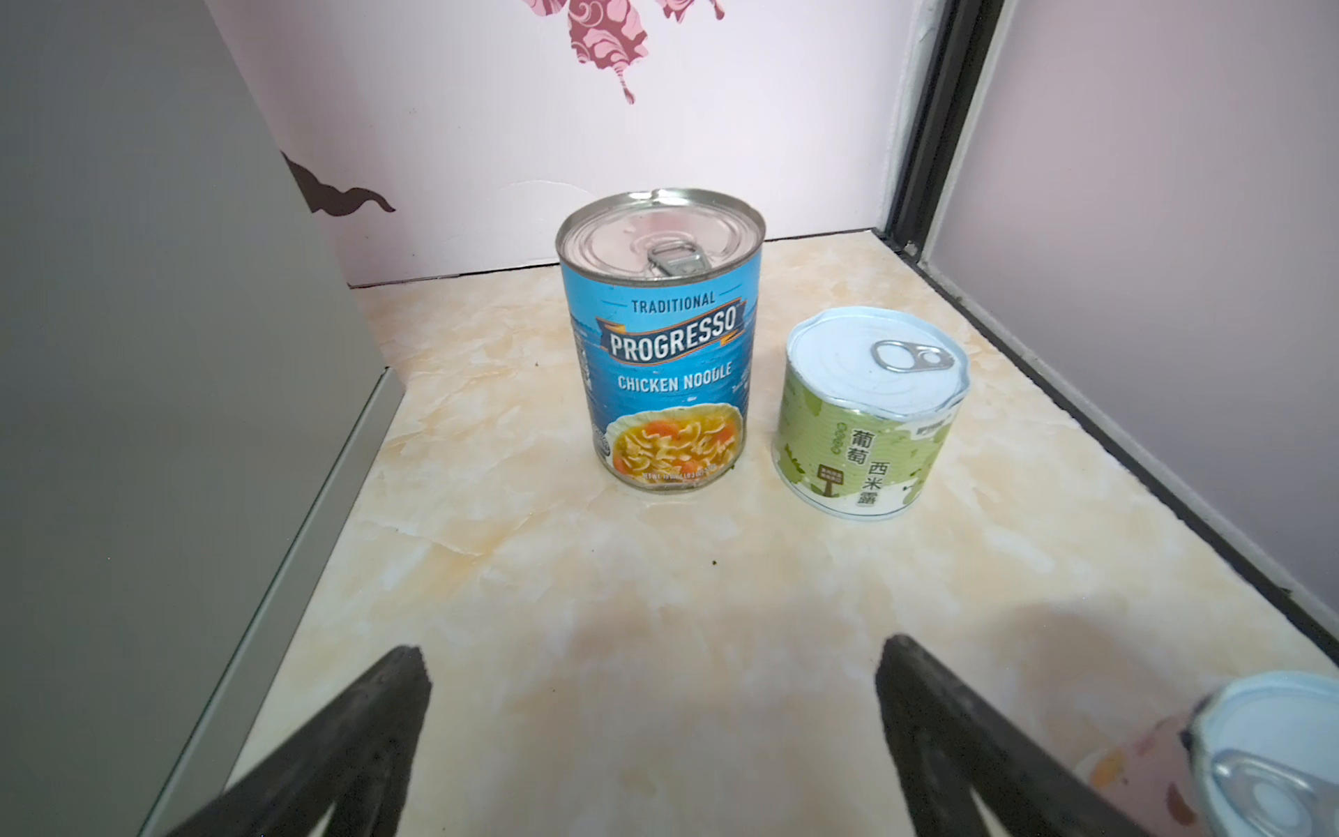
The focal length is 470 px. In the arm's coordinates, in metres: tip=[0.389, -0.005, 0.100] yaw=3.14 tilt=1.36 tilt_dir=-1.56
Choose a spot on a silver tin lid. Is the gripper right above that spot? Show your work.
Silver tin lid: at (667, 236)
Spot straight below the gripper: (664, 796)
Offset right in the picture ~ 0.012 m
Offset up in the picture ~ 0.149 m
Picture right, in the arm's axes = (cos(yaw), sin(yaw)) = (cos(3.14), sin(3.14)) = (-1.000, 0.002)
Picture up, in the arm's axes = (-sin(yaw), cos(yaw)) = (-0.002, -1.000)
Move = offset right * picture right + offset up * picture up = 0.012 * (-1.000, 0.002) + 0.149 * (-0.002, -1.000) = (-0.012, -0.149) m
Goal = tip + move = (0.389, -0.005) + (-0.012, -0.149) = (0.377, -0.154) m
Length of the move = sqrt((-0.012)**2 + (-0.149)**2) = 0.149 m
Lined up (within 0.02 m)? 0.149 >= 0.02, so no
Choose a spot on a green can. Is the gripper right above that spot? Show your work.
Green can: at (876, 370)
Spot straight below the gripper: (664, 796)
Offset right in the picture ~ 0.099 m
Offset up in the picture ~ 0.120 m
Picture right, in the arm's axes = (cos(yaw), sin(yaw)) = (cos(3.14), sin(3.14)) = (-1.000, 0.002)
Picture up, in the arm's axes = (-sin(yaw), cos(yaw)) = (-0.002, -1.000)
Move = offset right * picture right + offset up * picture up = 0.099 * (-1.000, 0.002) + 0.120 * (-0.002, -1.000) = (-0.099, -0.120) m
Goal = tip + move = (0.389, -0.005) + (-0.099, -0.120) = (0.290, -0.125) m
Length of the move = sqrt((-0.099)**2 + (-0.120)**2) = 0.156 m
Lined up (within 0.02 m)? 0.156 >= 0.02, so no
